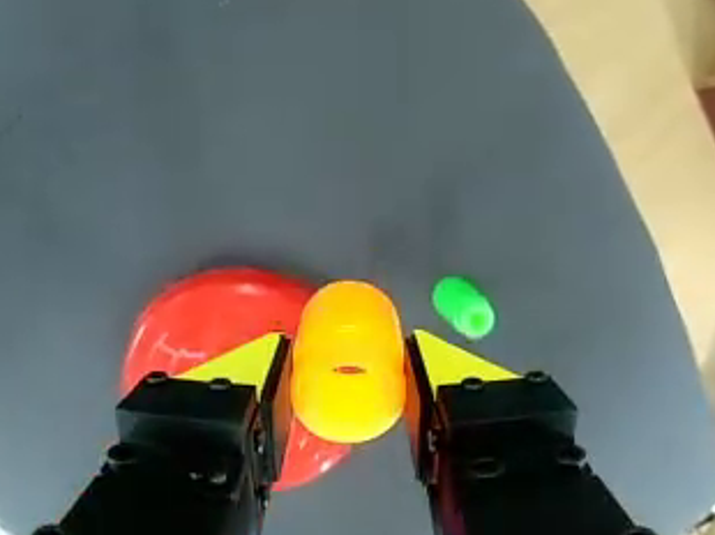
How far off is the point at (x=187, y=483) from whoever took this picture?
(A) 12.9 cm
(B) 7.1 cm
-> B
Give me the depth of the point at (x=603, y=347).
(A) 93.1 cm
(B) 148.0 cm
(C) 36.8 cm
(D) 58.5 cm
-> C
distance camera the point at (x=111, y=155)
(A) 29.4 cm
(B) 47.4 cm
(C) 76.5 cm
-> A
